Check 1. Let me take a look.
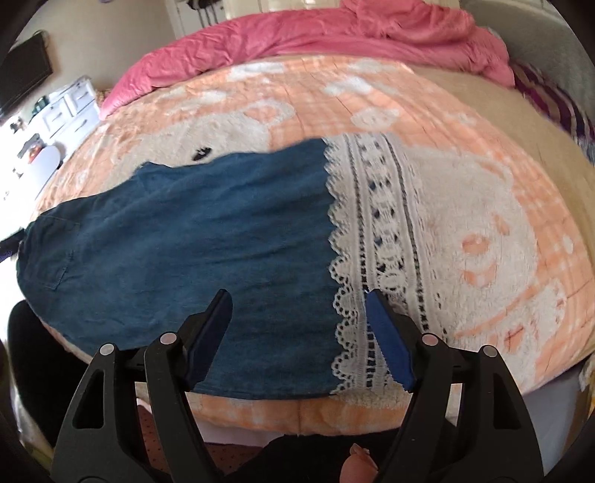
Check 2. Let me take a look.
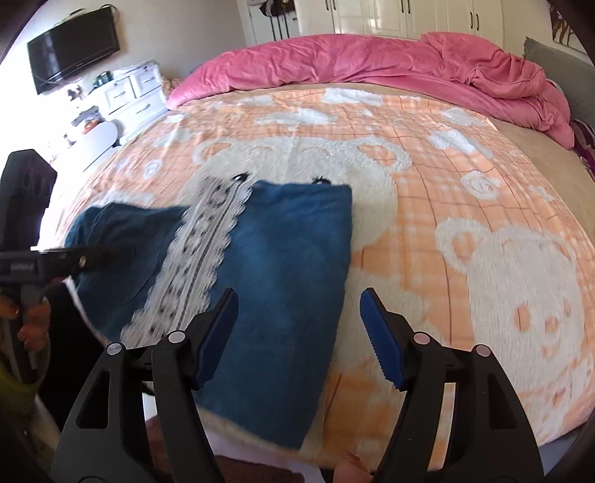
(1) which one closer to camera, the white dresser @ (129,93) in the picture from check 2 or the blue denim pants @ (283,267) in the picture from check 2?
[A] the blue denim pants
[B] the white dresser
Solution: [A] the blue denim pants
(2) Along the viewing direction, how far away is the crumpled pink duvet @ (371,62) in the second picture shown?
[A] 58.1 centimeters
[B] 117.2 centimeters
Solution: [A] 58.1 centimeters
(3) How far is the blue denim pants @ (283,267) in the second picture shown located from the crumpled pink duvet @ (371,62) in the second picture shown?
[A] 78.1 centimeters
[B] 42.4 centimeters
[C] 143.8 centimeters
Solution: [A] 78.1 centimeters
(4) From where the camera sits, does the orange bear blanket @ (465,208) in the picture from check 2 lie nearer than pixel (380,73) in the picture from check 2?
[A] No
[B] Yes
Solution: [B] Yes
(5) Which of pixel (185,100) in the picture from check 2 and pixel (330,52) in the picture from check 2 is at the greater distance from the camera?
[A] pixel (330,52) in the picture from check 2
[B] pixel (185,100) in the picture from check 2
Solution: [B] pixel (185,100) in the picture from check 2
